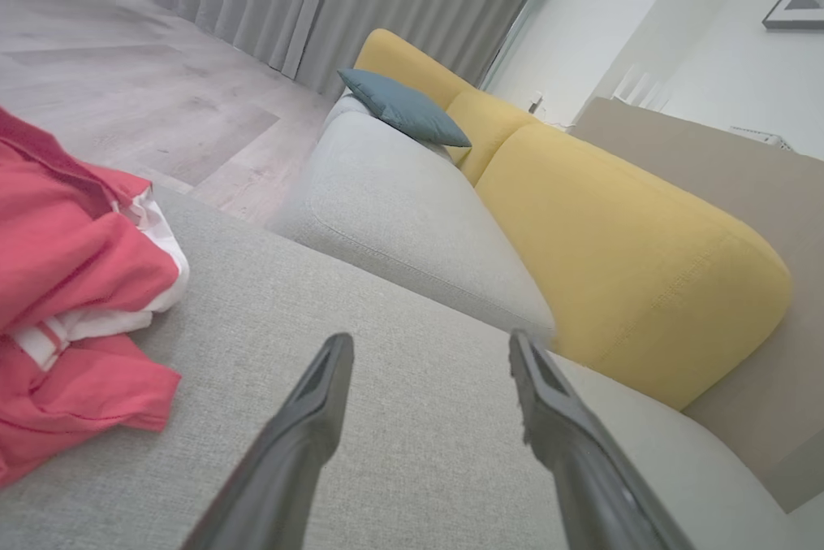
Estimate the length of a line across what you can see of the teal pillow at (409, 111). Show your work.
Physical size ≈ 66.3 cm
Endpoints: (337, 71), (470, 145)
Apparent size = √((470 − 337)² + (145 − 71)²) = 152 px
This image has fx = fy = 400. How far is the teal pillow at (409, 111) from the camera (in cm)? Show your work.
Depth = focal length × physical size / apparent size = 400 × 66.3 / 152 = 174.5 cm
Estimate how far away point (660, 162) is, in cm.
124.8
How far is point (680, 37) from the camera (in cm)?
165.7
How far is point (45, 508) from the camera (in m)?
0.156
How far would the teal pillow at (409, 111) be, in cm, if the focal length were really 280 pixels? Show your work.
Depth = focal length × physical size / apparent size = 280 × 66.3 / 152 = 122.1 cm
